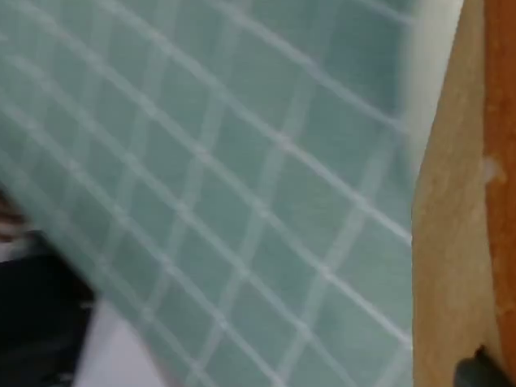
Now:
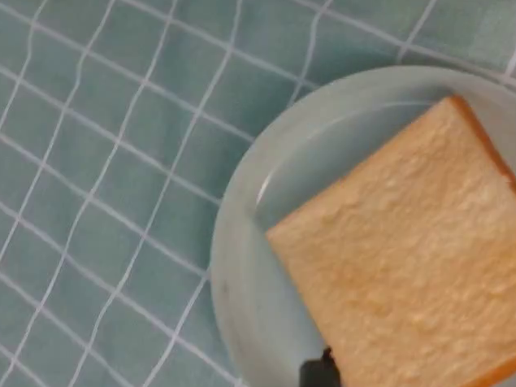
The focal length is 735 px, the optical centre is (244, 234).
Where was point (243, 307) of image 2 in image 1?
hidden
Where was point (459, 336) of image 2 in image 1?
out of view
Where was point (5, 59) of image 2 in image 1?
out of view
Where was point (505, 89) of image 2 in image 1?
out of view
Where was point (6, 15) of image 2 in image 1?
out of view
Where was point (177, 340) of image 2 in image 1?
[372, 208]
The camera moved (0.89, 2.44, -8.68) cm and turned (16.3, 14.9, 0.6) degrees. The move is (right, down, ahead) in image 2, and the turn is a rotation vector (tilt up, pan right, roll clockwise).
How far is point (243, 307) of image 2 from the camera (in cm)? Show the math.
In image 1: hidden, so can't triangulate
Estimated depth ≈ 38.6 cm
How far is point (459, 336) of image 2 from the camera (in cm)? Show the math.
In image 1: out of view, so can't triangulate
Estimated depth ≈ 29.7 cm
